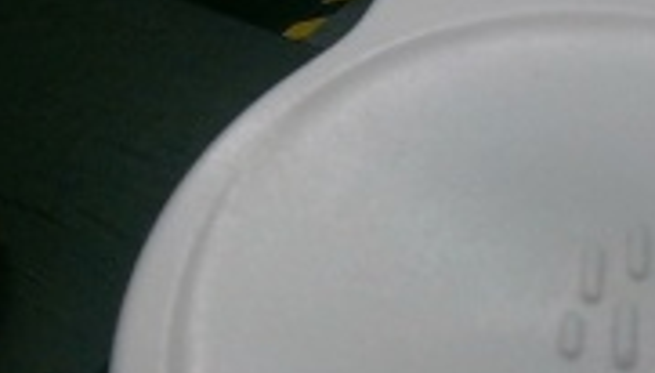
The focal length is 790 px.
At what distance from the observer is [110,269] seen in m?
0.239

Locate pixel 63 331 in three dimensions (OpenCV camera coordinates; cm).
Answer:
(-7.0, 3.9, 22.6)

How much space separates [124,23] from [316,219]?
26.6cm

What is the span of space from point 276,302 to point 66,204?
7.91 inches

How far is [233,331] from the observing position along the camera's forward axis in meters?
0.071

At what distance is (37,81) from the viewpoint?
30.3 centimetres

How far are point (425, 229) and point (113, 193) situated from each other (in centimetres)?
20.0

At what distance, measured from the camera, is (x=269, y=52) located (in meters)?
0.302

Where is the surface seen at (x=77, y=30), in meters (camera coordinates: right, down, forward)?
(-0.093, -0.060, 0.323)

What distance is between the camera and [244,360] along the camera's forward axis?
69mm

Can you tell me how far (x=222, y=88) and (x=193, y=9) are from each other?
0.052m

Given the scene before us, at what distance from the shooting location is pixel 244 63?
29.9cm

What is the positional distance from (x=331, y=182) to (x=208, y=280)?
0.015m

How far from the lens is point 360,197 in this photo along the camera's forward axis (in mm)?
77

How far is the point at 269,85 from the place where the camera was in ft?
0.946

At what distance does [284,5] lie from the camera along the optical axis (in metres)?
1.764

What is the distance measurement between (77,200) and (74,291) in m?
0.035

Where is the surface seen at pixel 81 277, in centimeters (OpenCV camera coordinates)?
(-6.8, 2.6, 23.8)
